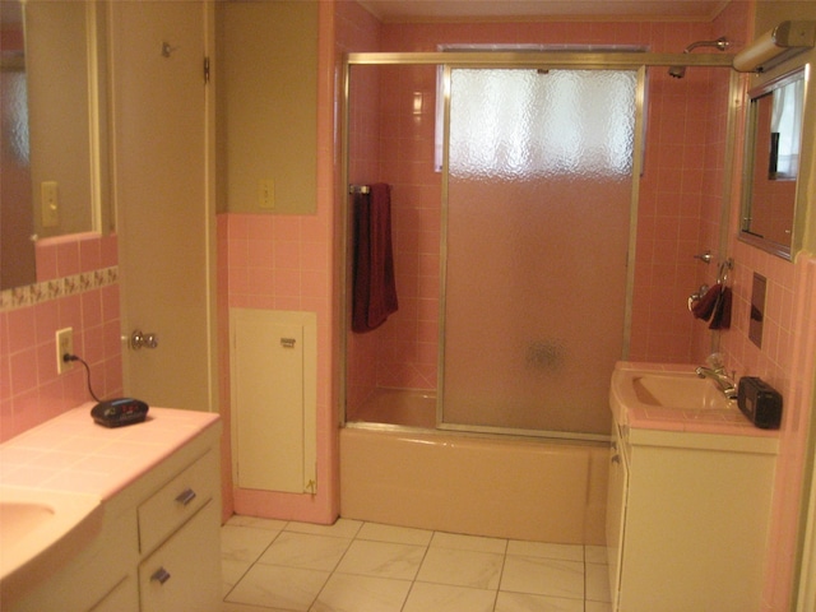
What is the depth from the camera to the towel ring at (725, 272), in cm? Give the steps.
Edges: (729, 258), (719, 283)
Actual span across the line of sight ~ 10.2 cm
Apparent span = sqrt((729 - 719)**2 + (283 - 258)**2) = 27 px
Focal length ~ 840 px
Distance from the camera = focal length * actual span / apparent span = 840 * 10.2 / 27 = 317.3 cm
